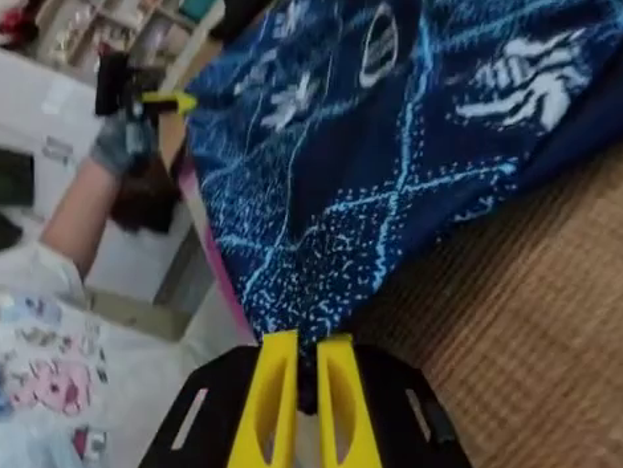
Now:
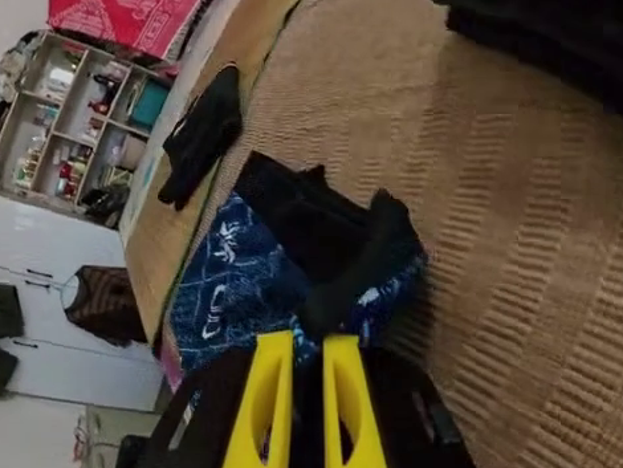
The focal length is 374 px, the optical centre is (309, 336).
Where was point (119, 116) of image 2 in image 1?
[169, 4]
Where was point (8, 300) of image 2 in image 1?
[23, 168]
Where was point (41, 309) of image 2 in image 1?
[55, 182]
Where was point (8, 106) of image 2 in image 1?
out of view
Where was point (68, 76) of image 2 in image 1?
out of view
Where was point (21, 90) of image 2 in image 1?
out of view
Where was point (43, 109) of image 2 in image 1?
out of view
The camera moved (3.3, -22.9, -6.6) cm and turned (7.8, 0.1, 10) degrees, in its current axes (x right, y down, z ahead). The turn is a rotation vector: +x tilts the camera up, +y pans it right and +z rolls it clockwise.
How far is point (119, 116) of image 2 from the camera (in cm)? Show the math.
Match in image 1: (169, 4)
Lens distortion: too large to triangulate
Depth by eye ≈ 218.6 cm
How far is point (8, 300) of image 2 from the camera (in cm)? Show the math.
Match in image 1: (23, 168)
Lens distortion: too large to triangulate
Depth by eye ≈ 189.7 cm
